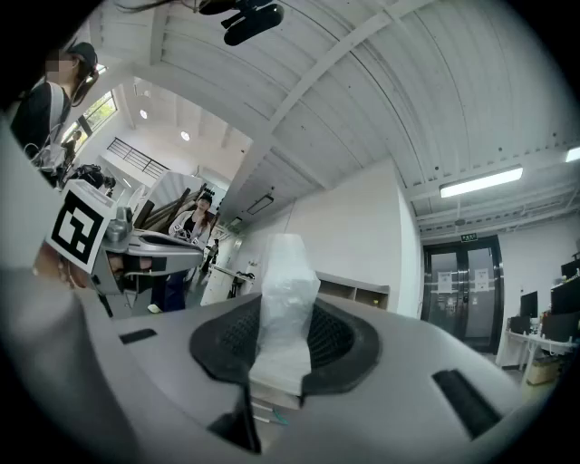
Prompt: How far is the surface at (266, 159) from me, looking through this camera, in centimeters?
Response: ~213 cm

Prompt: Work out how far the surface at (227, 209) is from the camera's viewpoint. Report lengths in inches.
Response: ~182 in

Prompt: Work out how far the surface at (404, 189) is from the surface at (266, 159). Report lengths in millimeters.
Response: ~2170 mm

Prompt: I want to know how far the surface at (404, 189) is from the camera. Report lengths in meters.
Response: ~1.55 m

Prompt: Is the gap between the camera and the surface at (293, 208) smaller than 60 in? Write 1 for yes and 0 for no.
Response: 0

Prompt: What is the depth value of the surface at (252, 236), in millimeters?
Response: ~4378 mm

